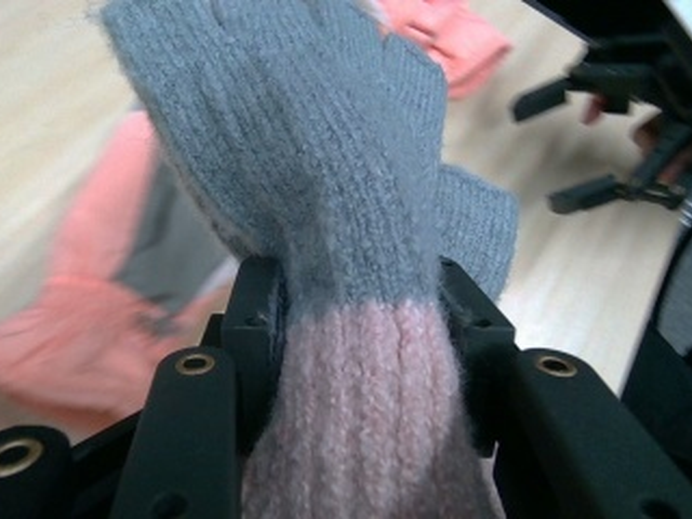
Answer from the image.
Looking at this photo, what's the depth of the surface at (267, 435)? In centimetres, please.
7.3

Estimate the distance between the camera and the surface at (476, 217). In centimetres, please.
12.7

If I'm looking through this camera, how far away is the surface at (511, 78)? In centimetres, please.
43.6

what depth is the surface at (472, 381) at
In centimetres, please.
7.8

